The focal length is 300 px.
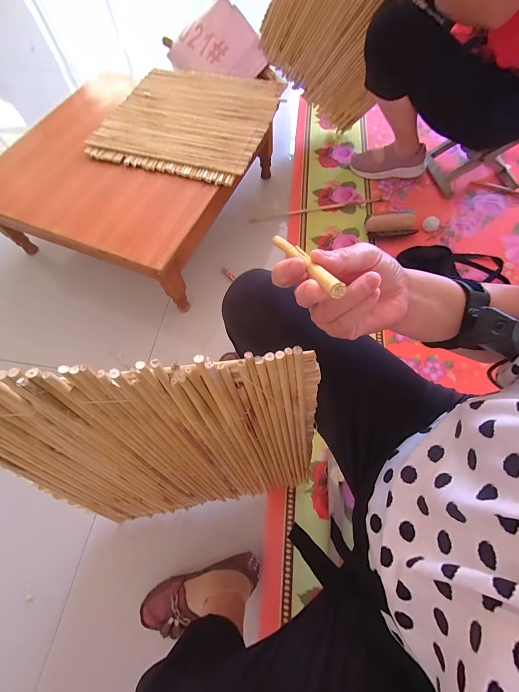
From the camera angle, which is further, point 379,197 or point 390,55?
point 379,197

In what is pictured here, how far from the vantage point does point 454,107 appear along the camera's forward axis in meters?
0.808

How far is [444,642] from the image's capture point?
0.762 ft

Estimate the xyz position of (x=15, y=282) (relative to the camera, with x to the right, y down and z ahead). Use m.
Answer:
(-0.876, -0.227, 1.063)

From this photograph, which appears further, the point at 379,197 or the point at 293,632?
the point at 379,197

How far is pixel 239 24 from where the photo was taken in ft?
3.721

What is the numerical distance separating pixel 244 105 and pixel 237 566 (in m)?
1.184

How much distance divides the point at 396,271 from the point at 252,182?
1.045m

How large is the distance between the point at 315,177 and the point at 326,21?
40.4cm

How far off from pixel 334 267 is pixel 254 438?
0.290 meters

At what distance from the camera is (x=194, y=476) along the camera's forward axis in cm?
52.3

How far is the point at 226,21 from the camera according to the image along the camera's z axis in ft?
3.691

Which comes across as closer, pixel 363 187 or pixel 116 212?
pixel 116 212

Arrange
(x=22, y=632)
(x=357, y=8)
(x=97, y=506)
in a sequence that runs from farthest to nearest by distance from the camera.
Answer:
1. (x=22, y=632)
2. (x=357, y=8)
3. (x=97, y=506)

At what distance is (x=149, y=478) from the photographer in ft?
1.669

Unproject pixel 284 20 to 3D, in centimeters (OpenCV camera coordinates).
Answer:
(7.7, -101.9, 92.6)

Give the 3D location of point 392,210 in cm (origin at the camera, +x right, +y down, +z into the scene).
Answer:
(45.9, -46.8, 102.3)

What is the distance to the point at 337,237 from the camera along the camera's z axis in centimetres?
97.7

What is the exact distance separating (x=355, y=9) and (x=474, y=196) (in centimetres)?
66.5

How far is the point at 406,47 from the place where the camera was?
2.432 feet

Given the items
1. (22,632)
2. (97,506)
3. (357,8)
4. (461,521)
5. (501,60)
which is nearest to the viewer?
(461,521)

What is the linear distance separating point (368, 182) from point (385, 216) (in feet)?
0.781

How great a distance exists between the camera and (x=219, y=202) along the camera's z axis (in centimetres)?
80.1
